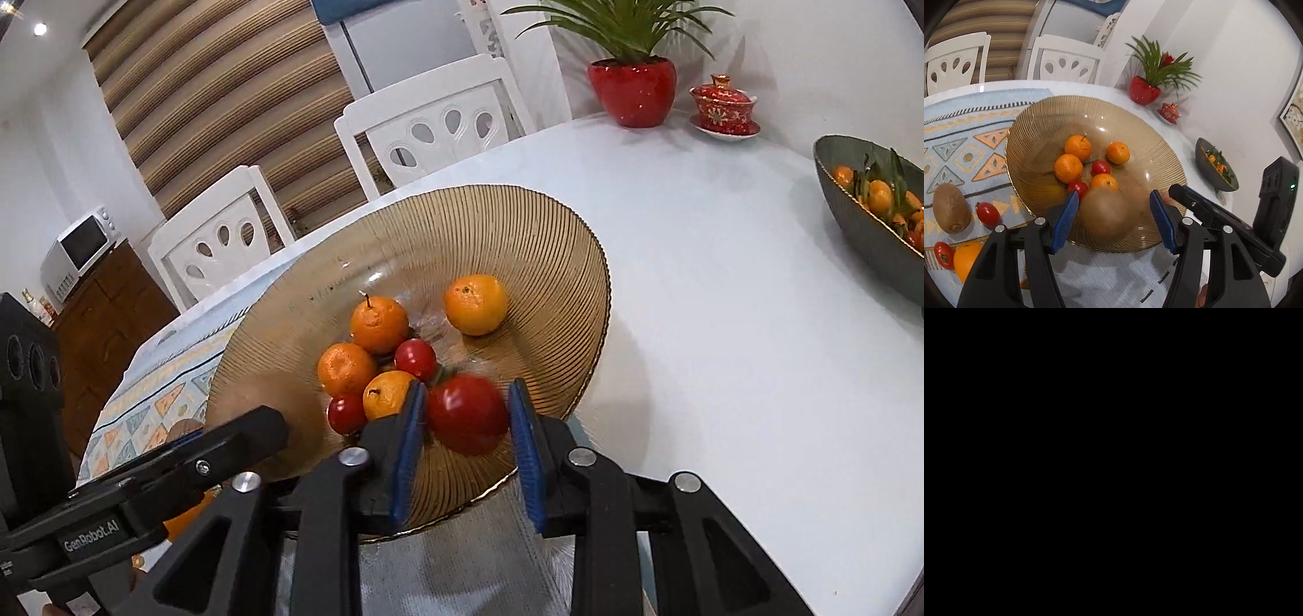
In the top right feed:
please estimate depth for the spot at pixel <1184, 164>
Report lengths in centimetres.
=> 46.1 cm
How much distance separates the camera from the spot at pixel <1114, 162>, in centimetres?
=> 27.0 cm
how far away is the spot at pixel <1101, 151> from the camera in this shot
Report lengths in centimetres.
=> 28.8 cm
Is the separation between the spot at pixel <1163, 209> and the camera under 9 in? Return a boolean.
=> True
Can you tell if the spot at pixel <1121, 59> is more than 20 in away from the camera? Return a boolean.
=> True
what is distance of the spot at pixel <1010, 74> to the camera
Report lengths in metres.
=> 1.117 m
